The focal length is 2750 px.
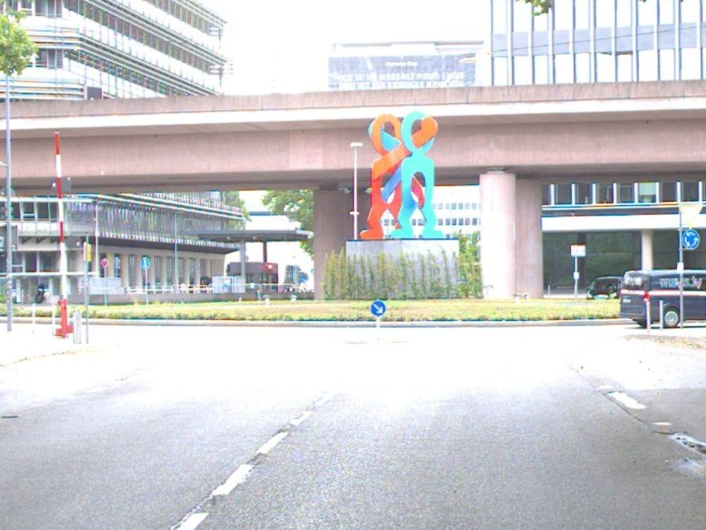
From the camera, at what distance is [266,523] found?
17.6 metres

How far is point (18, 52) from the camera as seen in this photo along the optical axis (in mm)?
65494

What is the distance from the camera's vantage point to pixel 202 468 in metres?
22.6

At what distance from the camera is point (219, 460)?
77.6 ft

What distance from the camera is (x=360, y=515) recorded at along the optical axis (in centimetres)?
1821

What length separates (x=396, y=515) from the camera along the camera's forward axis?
18116 millimetres

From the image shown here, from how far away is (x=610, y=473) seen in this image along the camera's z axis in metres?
22.2

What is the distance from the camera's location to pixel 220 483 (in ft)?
67.5
